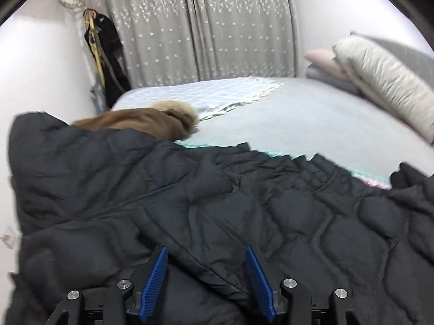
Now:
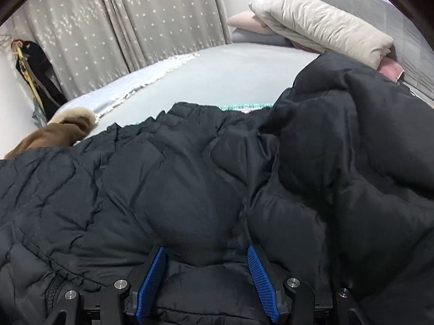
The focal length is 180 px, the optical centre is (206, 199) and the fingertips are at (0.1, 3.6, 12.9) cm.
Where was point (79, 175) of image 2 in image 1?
[244, 195]
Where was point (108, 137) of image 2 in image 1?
[243, 158]
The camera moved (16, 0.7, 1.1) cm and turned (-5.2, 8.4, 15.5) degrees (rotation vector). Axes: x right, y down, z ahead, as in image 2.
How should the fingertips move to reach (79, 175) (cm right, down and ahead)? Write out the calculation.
Same point in image 1: (244, 195)
Lens distortion: too large to triangulate
Estimated depth ≈ 16.7 cm
Right of the camera ≈ -14.5 cm
Down from the camera ≈ -2.7 cm
Offset = (right, down, depth) - fingertips = (-14.5, -2.7, 16.7) - (0.1, 3.6, 12.9) = (-14.6, -6.3, 3.8) cm
Between the fingers? no
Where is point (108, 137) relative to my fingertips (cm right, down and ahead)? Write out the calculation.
Same point in image 1: (243, 158)
Lens distortion: too large to triangulate
Estimated depth ≈ 25.5 cm
Right of the camera ≈ -16.3 cm
Down from the camera ≈ -10.3 cm
Offset = (right, down, depth) - fingertips = (-16.3, -10.3, 25.5) - (0.1, 3.6, 12.9) = (-16.4, -13.9, 12.6) cm
Between the fingers? no
